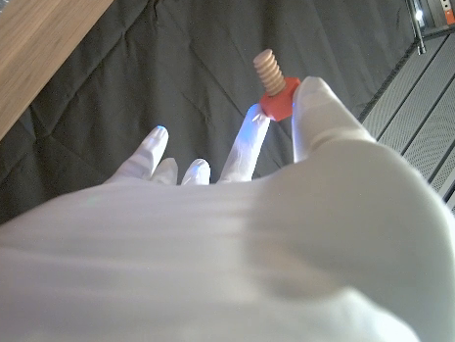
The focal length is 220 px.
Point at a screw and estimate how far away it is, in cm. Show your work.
Pixel: (272, 84)
Edges: (260, 53), (278, 92)
Size in pixels = √((278 − 260)² + (92 − 53)²) = 43 px
Real size ≈ 2.3 cm
Depth = focal length × real size / size in pixels = 220 × 2.3 / 43 = 11.8 cm
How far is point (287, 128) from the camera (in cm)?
74.3
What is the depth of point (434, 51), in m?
1.560
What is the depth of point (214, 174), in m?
0.670
